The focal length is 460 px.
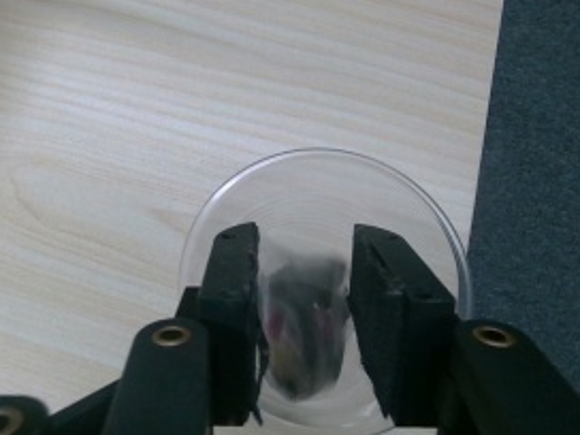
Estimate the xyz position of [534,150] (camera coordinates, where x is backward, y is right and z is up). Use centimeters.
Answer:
(-103.5, 52.5, 14.4)

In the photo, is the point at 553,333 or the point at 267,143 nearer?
the point at 267,143

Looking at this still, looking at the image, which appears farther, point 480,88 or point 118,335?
point 480,88

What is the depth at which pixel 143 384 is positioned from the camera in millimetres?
58

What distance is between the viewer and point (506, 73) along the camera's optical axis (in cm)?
109.9

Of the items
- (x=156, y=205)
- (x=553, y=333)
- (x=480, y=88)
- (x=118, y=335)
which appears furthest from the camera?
(x=553, y=333)

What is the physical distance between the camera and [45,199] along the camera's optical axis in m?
0.207

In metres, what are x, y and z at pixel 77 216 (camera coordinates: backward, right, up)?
(-0.206, -0.097, 0.000)

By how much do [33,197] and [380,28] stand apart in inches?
7.89

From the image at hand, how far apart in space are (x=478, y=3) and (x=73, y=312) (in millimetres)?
271

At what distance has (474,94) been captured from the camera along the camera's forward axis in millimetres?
251

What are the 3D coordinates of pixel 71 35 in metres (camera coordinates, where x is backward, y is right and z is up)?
(-0.240, -0.116, 0.096)

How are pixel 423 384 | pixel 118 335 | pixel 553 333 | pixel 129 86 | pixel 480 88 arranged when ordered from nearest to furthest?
pixel 423 384, pixel 118 335, pixel 129 86, pixel 480 88, pixel 553 333

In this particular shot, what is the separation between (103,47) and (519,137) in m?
1.003

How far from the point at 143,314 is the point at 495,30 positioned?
24.2 cm

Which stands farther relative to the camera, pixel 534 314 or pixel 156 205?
pixel 534 314

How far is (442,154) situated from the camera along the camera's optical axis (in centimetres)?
23.6

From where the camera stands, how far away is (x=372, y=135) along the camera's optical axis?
9.31 inches

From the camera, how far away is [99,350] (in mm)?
186

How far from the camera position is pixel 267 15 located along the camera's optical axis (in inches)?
10.12

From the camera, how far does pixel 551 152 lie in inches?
40.83

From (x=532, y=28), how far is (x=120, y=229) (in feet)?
4.064

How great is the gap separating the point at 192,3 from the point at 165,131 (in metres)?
0.081
